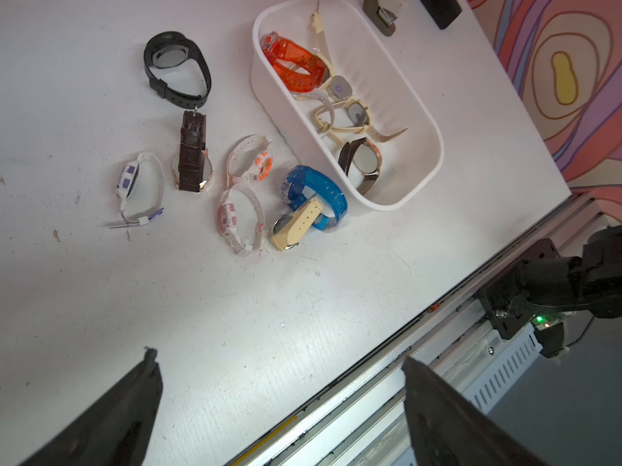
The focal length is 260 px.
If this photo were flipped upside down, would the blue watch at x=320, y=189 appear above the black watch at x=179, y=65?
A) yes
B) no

A

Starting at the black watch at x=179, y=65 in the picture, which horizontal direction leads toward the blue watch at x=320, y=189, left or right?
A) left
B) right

B

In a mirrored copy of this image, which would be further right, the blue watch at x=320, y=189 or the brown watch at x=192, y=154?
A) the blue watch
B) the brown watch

B

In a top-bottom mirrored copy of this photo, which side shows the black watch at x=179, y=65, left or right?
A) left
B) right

A

